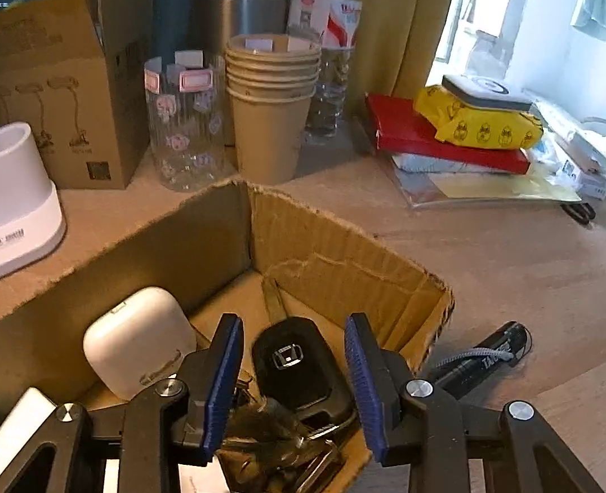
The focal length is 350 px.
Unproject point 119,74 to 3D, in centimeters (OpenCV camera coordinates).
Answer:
(-14.1, -13.1, 21.7)

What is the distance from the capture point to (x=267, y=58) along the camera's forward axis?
0.686 ft

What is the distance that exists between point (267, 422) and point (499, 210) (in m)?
0.294

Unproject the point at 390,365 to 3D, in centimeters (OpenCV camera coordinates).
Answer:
(2.5, 3.4, 9.4)

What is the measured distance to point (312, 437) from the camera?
114 mm

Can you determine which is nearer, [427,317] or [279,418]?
[279,418]

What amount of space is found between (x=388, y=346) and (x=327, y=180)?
0.174 metres

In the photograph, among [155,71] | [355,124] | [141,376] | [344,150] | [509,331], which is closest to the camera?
[141,376]

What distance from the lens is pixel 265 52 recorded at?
20.9cm

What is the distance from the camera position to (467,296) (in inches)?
8.82

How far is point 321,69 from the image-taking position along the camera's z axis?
0.288 metres

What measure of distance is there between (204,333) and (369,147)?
26.4 centimetres

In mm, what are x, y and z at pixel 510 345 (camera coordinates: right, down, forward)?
(122, 60, 174)

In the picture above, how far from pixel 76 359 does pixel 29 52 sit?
0.217m

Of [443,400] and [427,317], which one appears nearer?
[443,400]

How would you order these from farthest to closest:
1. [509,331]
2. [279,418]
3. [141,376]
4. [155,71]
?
[155,71], [509,331], [141,376], [279,418]

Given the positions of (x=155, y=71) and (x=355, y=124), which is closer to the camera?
(x=155, y=71)

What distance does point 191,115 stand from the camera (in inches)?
8.91

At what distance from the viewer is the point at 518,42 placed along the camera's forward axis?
159.1 cm

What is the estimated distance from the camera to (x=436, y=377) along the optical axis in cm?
16.2

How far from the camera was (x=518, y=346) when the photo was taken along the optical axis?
0.572ft

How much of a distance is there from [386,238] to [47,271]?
252 mm

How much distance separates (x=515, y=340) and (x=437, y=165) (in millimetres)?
201
